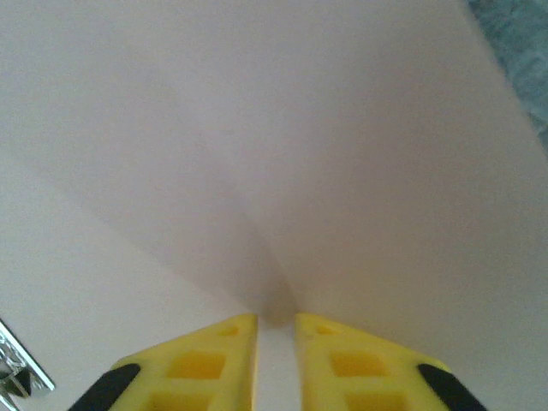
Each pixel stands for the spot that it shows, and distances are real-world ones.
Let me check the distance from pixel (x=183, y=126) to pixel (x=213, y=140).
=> around 9 millimeters
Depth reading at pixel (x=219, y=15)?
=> around 71 millimeters
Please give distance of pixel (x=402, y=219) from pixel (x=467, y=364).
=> around 40 millimeters
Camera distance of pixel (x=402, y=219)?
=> around 72 millimeters
